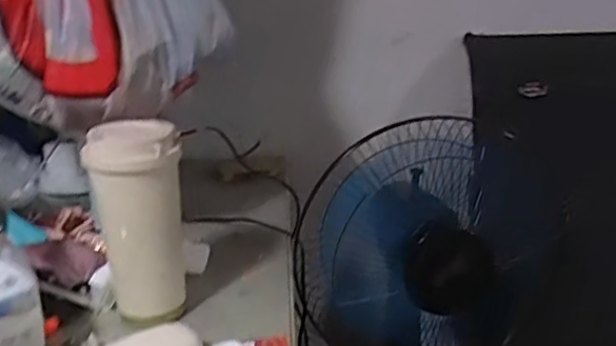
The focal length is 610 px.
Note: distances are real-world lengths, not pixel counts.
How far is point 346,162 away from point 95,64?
0.997ft

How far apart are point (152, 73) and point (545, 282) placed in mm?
771

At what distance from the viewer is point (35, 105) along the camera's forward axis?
62.5cm

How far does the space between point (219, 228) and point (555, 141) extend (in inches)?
27.58

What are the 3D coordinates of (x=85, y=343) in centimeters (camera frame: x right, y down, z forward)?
(-20.6, 15.8, 57.5)

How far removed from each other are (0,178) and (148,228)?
260mm

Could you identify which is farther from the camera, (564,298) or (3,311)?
(564,298)

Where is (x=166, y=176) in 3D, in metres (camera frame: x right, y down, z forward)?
(-0.130, 0.003, 0.569)

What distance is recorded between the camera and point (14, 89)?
60.7cm

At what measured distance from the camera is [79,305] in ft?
2.086

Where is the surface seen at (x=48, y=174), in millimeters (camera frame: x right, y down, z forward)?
(-382, 1, 915)

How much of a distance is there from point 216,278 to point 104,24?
0.341m

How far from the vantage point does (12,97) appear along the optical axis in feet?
2.013

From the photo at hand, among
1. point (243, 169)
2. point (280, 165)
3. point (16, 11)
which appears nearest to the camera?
point (16, 11)

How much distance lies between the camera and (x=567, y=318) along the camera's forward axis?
1.077 metres

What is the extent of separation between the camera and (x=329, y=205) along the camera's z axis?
2.529ft

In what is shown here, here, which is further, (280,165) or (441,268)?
(280,165)

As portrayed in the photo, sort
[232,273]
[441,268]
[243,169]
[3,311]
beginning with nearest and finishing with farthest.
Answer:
[3,311] → [441,268] → [232,273] → [243,169]

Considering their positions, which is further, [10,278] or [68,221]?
[68,221]

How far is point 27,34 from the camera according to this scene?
0.587 meters

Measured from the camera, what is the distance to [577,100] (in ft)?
3.552

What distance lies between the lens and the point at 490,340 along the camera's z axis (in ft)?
3.601

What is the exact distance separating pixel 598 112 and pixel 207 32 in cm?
77.5
